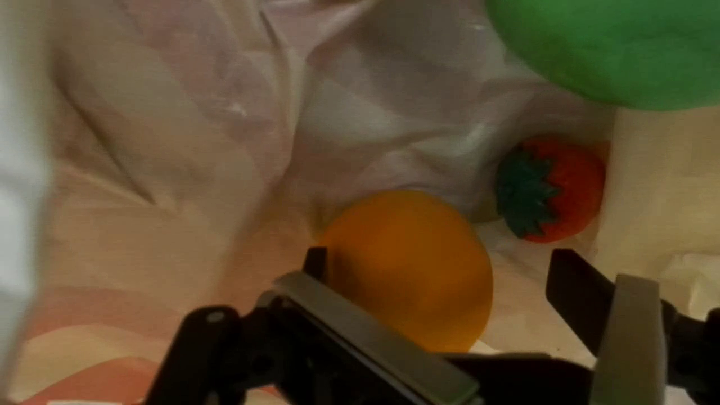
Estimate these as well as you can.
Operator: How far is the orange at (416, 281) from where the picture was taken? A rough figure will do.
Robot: 15 centimetres
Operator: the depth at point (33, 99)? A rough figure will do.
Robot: 12 centimetres
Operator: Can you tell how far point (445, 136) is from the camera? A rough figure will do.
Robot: 16 centimetres
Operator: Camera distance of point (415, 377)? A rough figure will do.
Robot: 8 centimetres
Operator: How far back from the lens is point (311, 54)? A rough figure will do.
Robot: 13 centimetres
